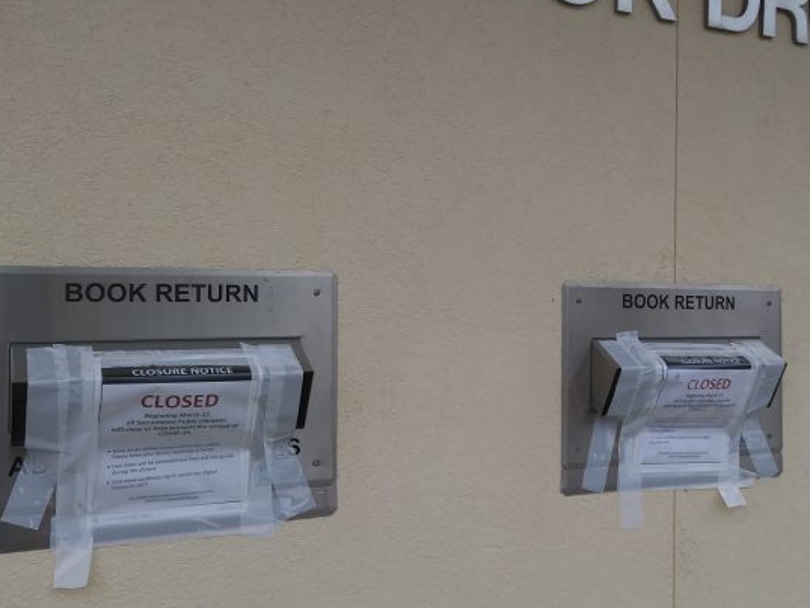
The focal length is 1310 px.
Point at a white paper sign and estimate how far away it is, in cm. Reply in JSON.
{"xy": [174, 435], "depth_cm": 182.9}
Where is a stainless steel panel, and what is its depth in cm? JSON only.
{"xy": [128, 325], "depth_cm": 181.6}
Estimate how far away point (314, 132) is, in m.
1.931
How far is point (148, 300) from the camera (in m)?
1.828
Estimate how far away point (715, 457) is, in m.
2.227
